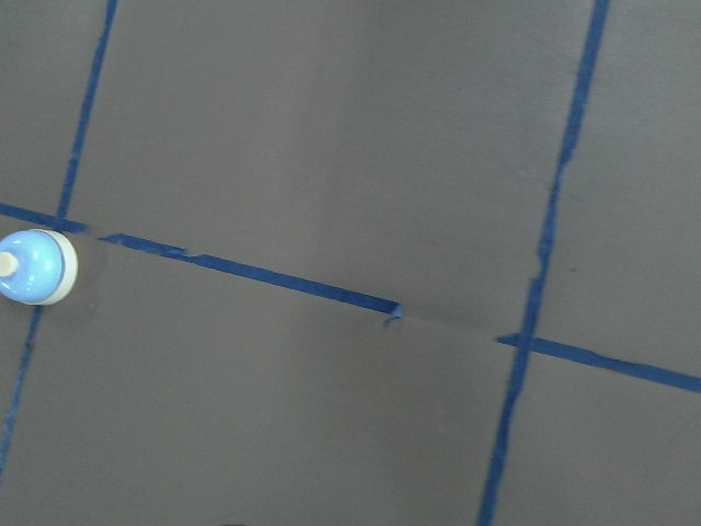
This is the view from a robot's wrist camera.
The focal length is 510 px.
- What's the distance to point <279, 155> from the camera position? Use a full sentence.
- Point <279, 155> sits 40.3cm from the camera.
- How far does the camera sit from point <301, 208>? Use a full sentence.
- The estimated depth of point <301, 208> from the camera is 39.6cm.
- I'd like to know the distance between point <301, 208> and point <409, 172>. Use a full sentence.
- The real-world distance between point <301, 208> and point <409, 172> is approximately 8.7cm.
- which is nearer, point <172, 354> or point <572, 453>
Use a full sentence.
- For point <172, 354> versus point <572, 453>, closer to the camera is point <572, 453>.
